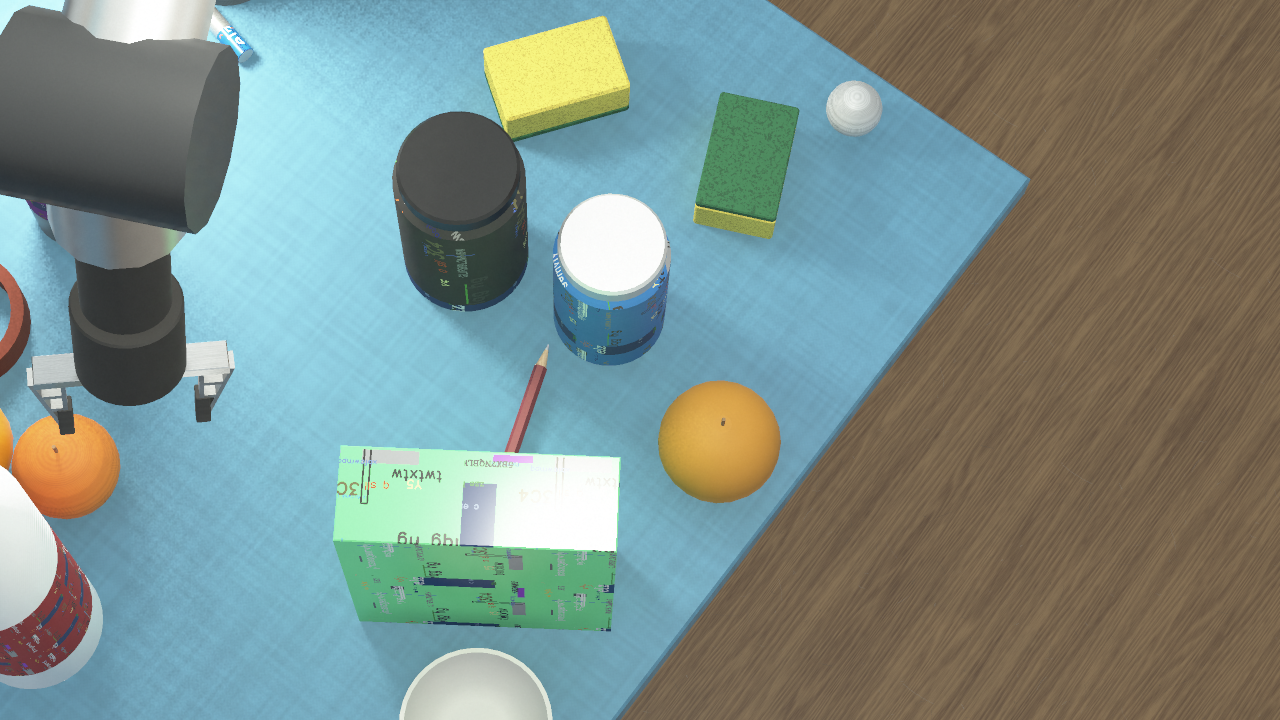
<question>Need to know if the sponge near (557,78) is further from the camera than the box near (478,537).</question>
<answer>yep</answer>
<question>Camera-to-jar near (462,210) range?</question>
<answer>1.56 m</answer>
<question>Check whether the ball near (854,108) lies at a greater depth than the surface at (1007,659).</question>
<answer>nope</answer>
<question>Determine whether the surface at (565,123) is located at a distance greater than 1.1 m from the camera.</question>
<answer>yep</answer>
